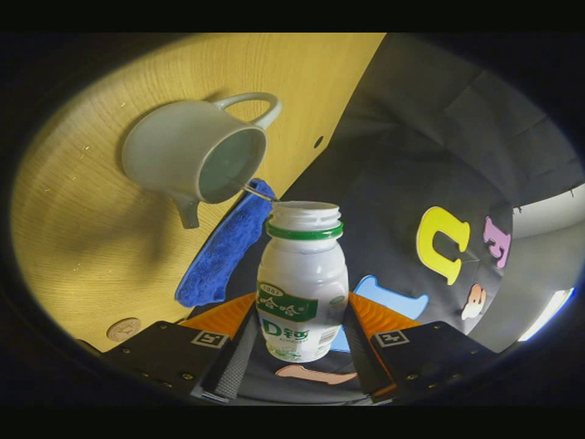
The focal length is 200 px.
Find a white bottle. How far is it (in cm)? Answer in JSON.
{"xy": [302, 290], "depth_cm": 10.0}
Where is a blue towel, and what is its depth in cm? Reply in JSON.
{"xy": [237, 232], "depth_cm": 33.8}
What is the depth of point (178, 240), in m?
0.233
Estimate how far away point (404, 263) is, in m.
0.513
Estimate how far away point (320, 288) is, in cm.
10.1
